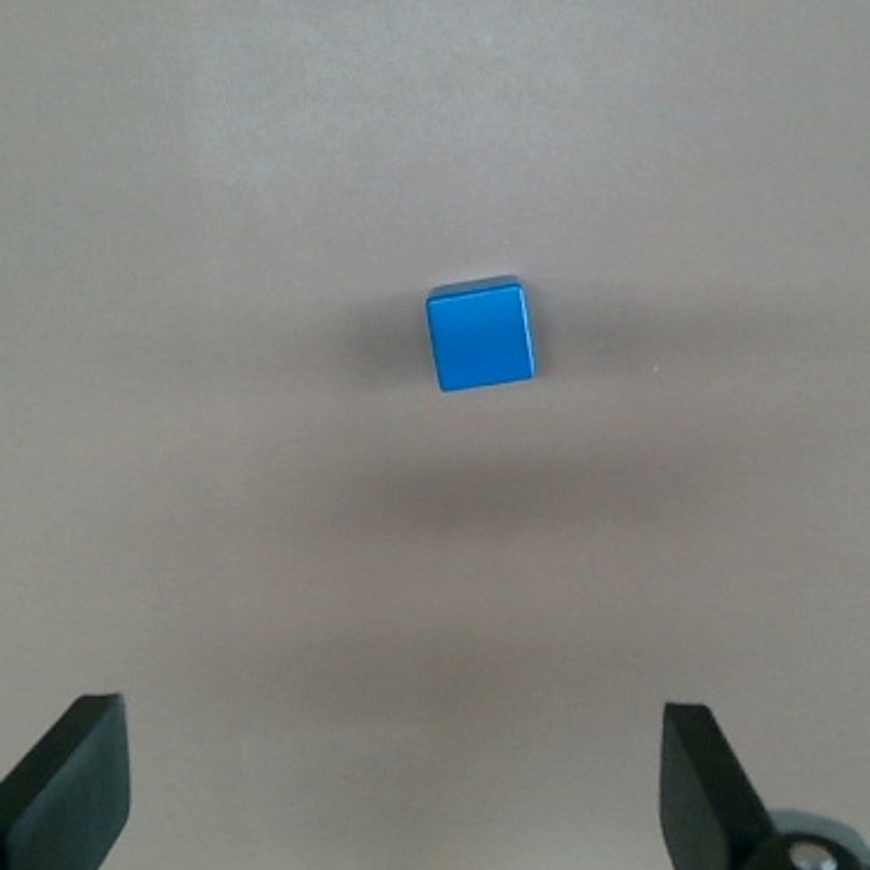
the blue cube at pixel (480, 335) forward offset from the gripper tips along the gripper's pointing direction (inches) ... 12
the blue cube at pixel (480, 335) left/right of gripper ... right
